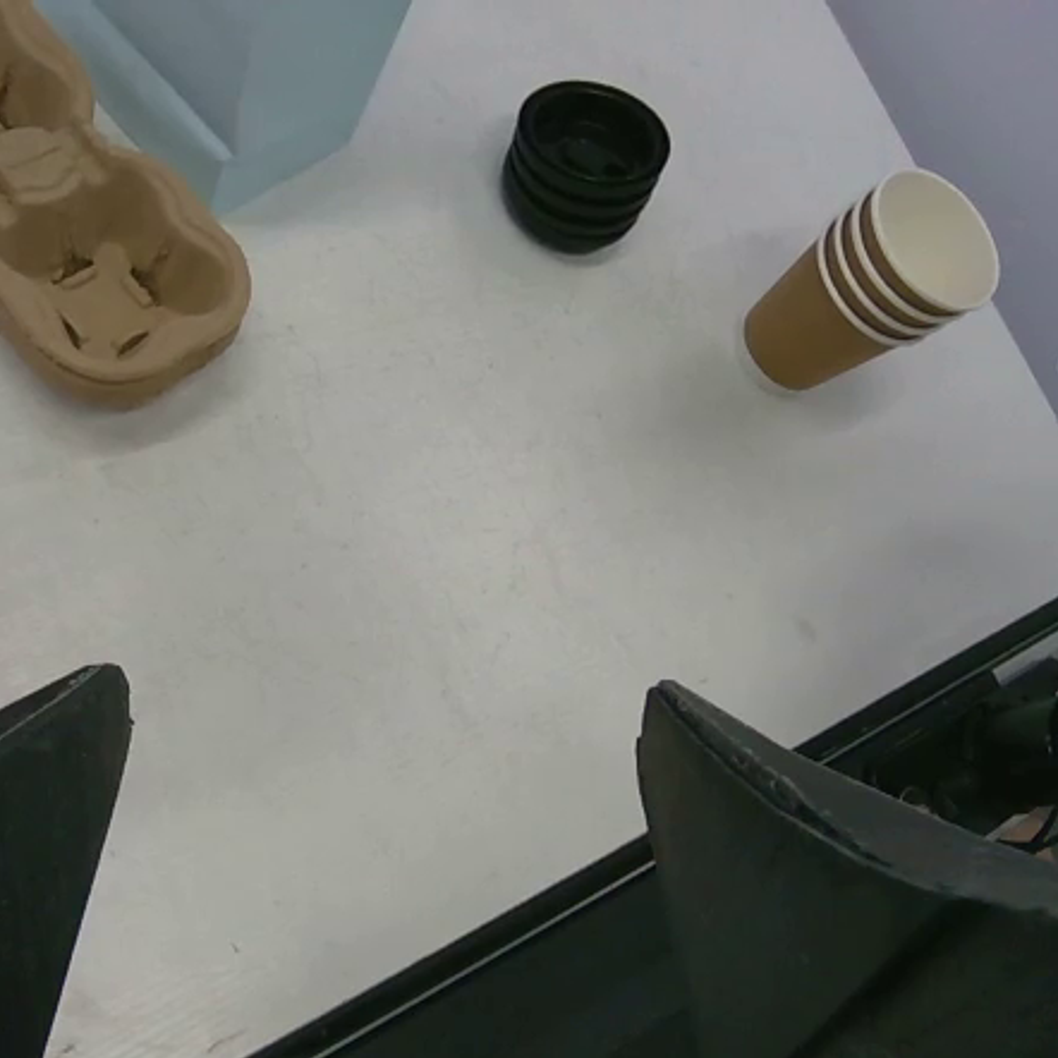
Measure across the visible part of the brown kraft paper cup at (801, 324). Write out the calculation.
True size ≈ 6.6 cm
Opposite edges: (774, 285), (835, 374)
Size in the image = √((835 − 774)² + (374 − 285)²) = 108 px
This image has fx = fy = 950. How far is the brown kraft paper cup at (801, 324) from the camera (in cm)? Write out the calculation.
Distance = focal length × true size / size in the image = 950 × 6.6 / 108 = 58.1 cm
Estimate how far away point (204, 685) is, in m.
0.429
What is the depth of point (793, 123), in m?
0.700
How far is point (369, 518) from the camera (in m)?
0.483
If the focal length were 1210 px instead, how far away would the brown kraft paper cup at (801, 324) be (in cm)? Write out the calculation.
Distance = focal length × true size / size in the image = 1210 × 6.6 / 108 = 73.9 cm
